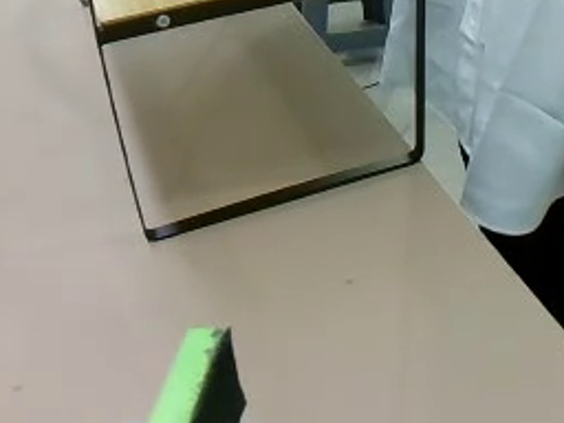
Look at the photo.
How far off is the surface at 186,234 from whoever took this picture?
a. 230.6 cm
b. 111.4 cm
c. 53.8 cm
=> c. 53.8 cm
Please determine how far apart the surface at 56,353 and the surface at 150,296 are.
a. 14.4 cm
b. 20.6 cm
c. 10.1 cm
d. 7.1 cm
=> d. 7.1 cm
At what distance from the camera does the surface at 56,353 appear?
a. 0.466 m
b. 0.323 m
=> a. 0.466 m
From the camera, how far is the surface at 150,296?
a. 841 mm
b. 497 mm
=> b. 497 mm
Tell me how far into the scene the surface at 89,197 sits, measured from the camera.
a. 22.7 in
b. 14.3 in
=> a. 22.7 in
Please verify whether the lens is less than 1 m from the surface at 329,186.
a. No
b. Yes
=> b. Yes
